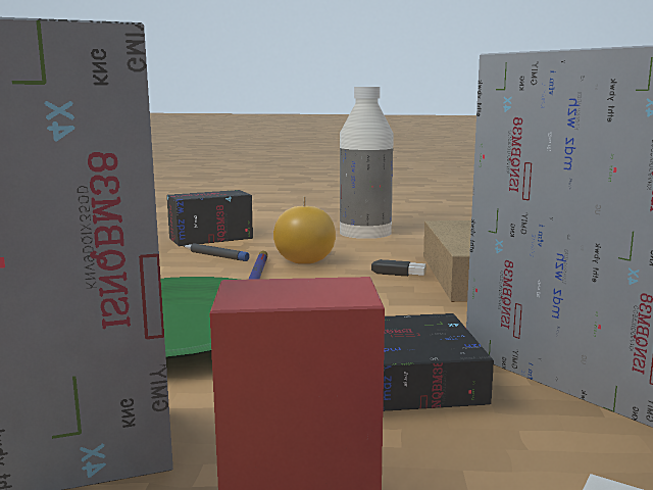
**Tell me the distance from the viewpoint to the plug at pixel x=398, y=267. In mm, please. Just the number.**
598

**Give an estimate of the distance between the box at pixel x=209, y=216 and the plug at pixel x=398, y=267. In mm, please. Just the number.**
242

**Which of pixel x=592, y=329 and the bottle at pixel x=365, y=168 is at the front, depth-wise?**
pixel x=592, y=329

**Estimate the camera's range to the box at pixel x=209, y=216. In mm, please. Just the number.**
728

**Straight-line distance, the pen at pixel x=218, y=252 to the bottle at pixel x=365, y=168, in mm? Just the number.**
194

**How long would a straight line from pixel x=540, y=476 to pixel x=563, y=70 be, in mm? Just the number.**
204

